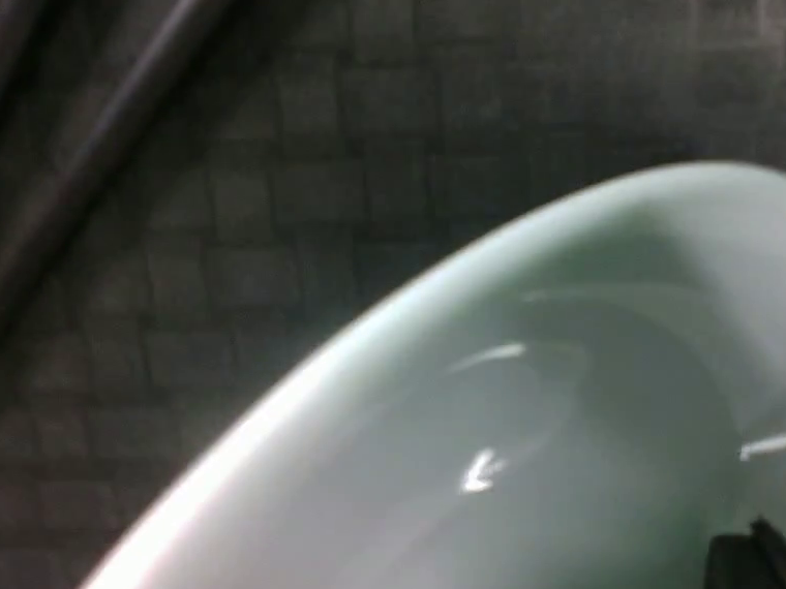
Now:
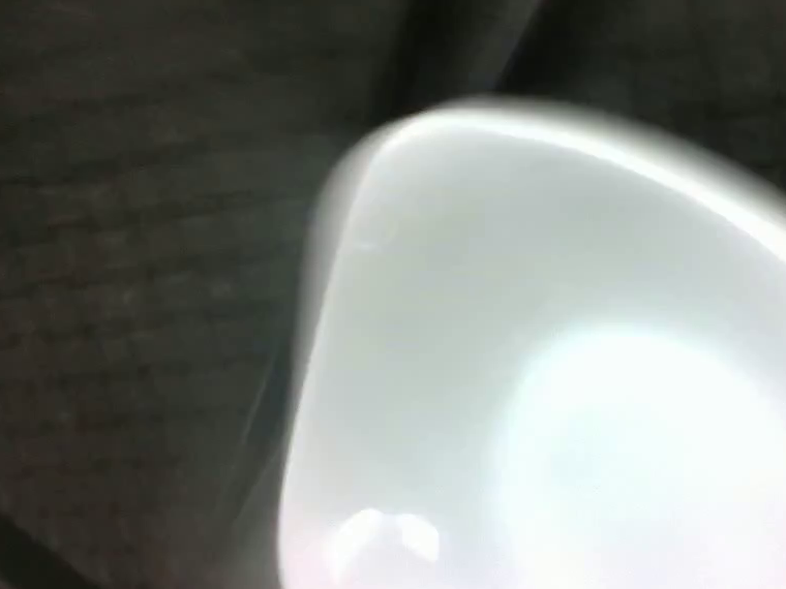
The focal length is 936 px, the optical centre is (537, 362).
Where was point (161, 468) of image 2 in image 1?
out of view
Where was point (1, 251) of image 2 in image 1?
out of view
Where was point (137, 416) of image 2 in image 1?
out of view
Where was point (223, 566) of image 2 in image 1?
out of view
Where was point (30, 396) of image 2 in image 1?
out of view
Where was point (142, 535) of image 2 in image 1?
out of view
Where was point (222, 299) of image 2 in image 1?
out of view
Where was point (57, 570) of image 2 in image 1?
out of view
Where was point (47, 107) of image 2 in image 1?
out of view
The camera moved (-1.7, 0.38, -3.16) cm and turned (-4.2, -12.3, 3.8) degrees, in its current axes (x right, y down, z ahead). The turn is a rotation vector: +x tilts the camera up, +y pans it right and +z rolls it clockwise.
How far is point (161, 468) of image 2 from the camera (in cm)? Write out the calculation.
In image 1: out of view, so can't triangulate
Depth by eye ~ 21.2 cm
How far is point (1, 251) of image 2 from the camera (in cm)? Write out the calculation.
In image 1: out of view, so can't triangulate
Depth by eye ~ 20.2 cm
